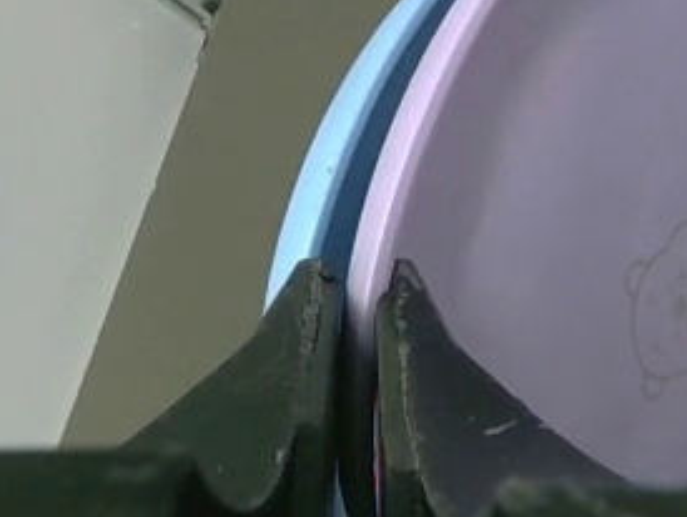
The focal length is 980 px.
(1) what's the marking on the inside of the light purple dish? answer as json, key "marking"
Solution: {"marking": "a faint line drawing of a bear-like cartoon animal"}
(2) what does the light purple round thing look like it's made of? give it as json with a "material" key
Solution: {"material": "plastic"}
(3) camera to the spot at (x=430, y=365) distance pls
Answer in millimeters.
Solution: 102 mm
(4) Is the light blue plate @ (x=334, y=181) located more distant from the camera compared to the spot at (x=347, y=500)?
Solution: Yes
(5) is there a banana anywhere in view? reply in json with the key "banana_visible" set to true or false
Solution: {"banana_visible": false}
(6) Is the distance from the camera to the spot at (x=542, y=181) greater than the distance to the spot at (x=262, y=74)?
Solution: No
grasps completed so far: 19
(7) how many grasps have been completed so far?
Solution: 19 grasps
